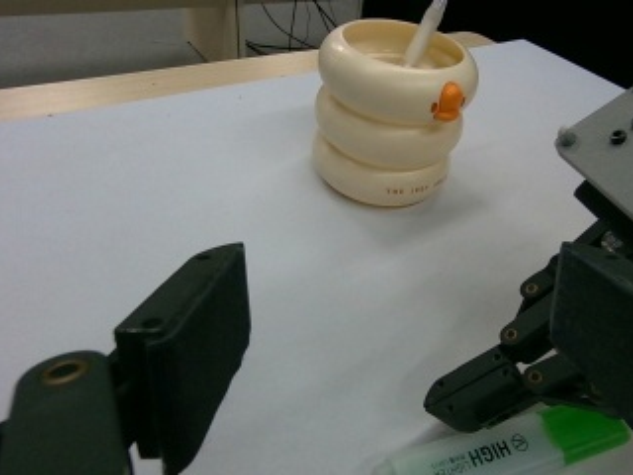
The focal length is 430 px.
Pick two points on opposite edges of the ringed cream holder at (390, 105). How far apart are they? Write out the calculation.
Actual size ≈ 9.3 cm
Edge pixels: (315, 107), (461, 118)
Size in pixels = √((461 - 315)² + (118 - 107)²) = 146 px
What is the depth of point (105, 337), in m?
0.205
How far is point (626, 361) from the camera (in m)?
0.078
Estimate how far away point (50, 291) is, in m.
0.218
